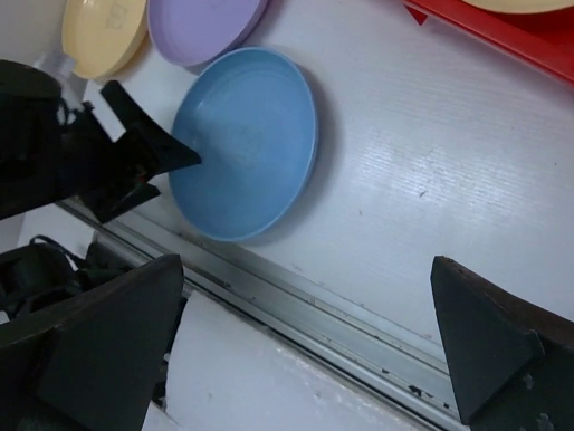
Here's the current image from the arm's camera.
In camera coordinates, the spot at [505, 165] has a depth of 31.8 centimeters.
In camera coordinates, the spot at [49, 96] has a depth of 32.2 centimeters.
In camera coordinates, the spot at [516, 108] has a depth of 31.7 centimeters.
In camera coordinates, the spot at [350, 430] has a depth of 36.7 centimeters.
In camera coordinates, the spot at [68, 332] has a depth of 8.8 centimeters.
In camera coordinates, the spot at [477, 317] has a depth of 10.4 centimeters.
